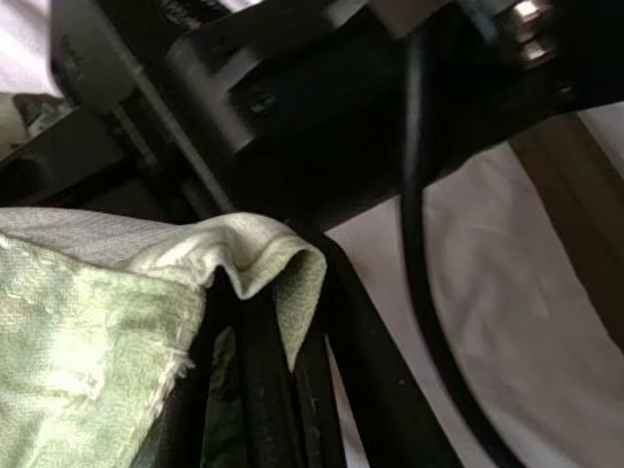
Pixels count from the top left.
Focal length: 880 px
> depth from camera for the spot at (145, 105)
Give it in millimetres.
Roughly 188 mm
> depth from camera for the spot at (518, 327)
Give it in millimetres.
Roughly 483 mm
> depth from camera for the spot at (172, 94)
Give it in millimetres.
Roughly 184 mm
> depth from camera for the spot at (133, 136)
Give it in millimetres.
Roughly 197 mm
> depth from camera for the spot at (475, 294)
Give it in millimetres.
Roughly 483 mm
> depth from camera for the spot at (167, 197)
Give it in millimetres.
Roughly 198 mm
